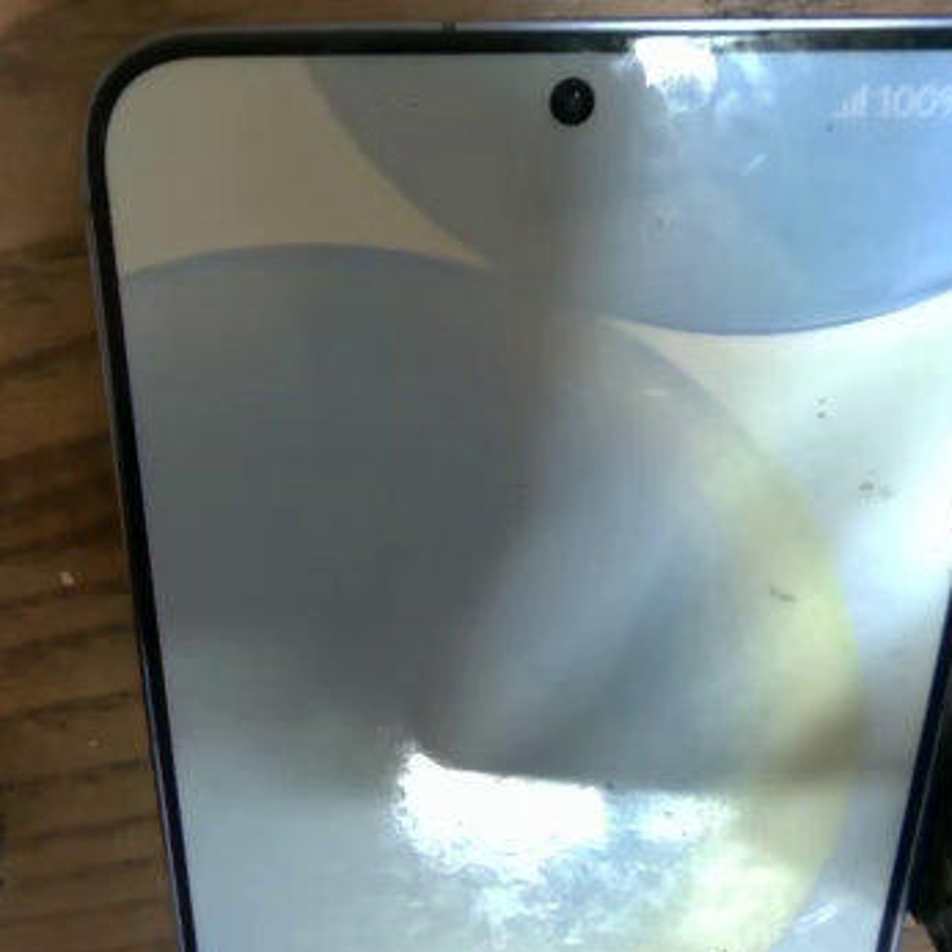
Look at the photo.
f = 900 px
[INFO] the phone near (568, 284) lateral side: Right.
